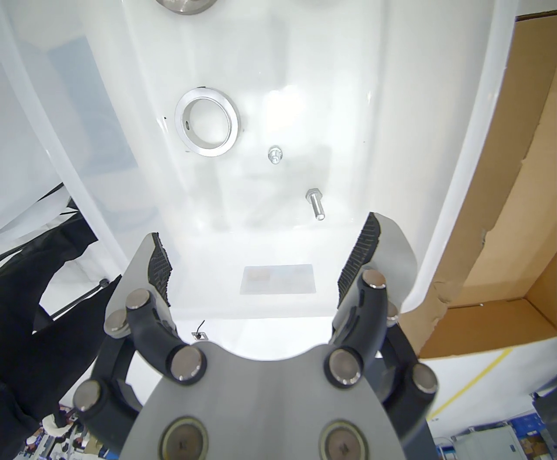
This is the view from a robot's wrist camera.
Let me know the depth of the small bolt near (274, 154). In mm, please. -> Roughly 182 millimeters from the viewpoint.
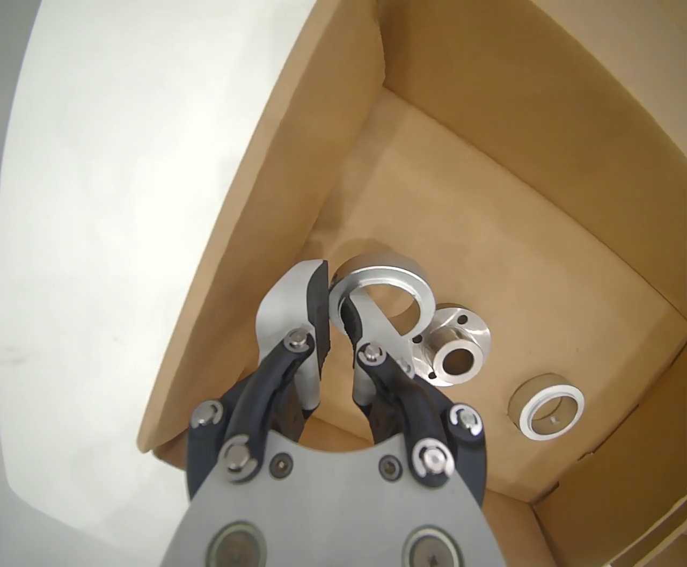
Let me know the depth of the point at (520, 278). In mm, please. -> Roughly 156 millimeters from the viewpoint.
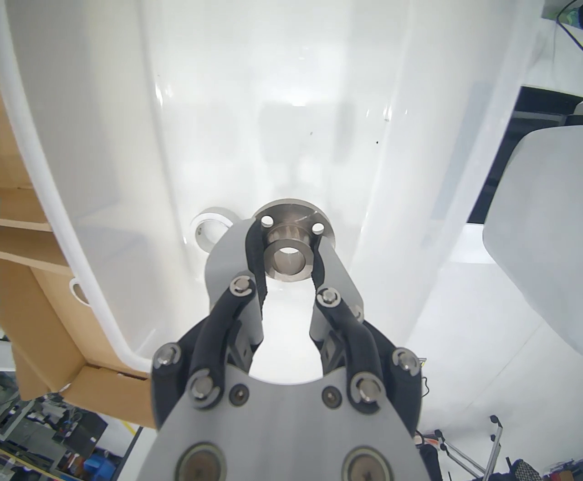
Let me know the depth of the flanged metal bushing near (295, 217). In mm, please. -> Roughly 125 millimeters from the viewpoint.
